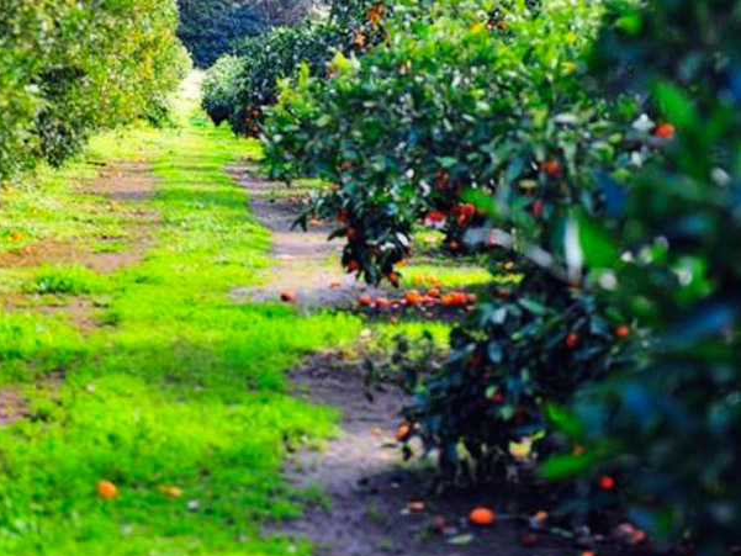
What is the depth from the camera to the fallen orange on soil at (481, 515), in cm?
1279.7
